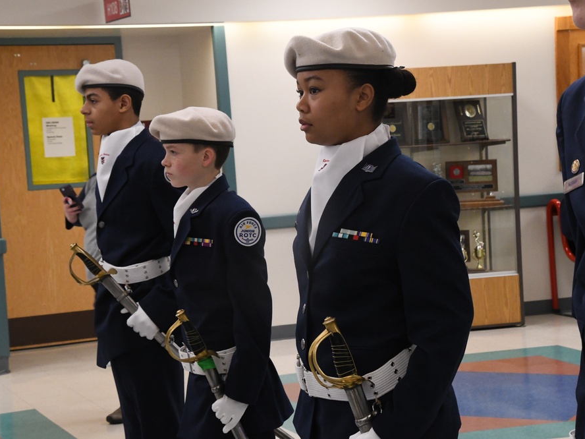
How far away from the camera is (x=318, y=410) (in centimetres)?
169

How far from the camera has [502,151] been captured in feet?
21.2

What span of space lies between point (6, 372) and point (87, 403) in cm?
122

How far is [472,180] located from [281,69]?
5.71ft

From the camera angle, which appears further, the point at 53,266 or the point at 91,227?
the point at 53,266

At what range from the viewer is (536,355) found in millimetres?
5385

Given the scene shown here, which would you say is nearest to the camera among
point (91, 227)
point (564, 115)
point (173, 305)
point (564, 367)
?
point (564, 115)

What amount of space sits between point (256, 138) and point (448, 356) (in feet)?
16.0

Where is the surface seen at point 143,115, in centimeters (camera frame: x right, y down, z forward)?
(-124, -87, 676)

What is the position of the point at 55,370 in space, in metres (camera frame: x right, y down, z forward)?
(-1.70, 1.08, 5.79)

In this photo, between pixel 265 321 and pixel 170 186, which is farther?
pixel 170 186

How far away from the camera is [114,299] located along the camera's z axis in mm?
3114

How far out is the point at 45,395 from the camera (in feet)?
16.7

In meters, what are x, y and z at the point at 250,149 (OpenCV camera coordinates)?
(-0.32, -0.54, 6.25)

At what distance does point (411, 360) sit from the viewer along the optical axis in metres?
1.52

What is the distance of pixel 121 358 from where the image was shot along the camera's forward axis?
3.08 m

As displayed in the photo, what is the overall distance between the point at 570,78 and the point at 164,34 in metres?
3.36

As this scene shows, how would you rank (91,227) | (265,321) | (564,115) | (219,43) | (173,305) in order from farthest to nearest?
1. (219,43)
2. (91,227)
3. (173,305)
4. (265,321)
5. (564,115)

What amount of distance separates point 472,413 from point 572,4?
314 cm

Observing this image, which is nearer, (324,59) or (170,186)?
(324,59)

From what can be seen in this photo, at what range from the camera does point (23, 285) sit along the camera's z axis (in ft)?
21.2

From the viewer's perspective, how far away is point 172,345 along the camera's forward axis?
271 centimetres

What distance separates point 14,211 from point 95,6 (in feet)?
5.83
